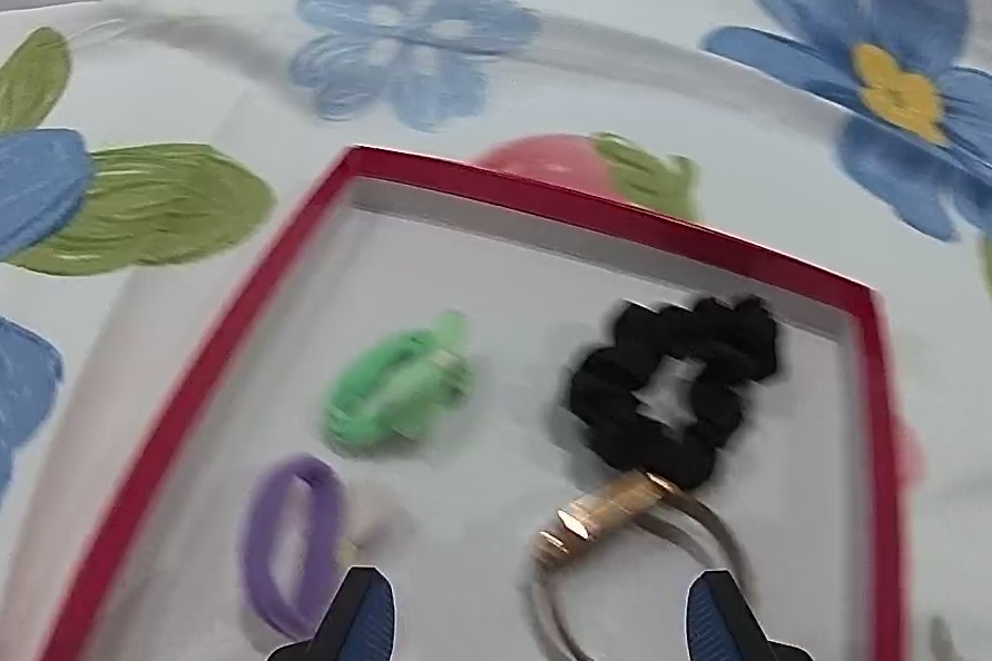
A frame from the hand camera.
**If you reflected this image in a mirror held along its side edge, would the reflection show the black scrunchie at [735, 339] to the left or right of the green clip at [389, 395]?**
Left

**When shrinking the frame from the right edge only, which survives the crop longest, the black scrunchie at [735, 339] or the green clip at [389, 395]?**
The green clip

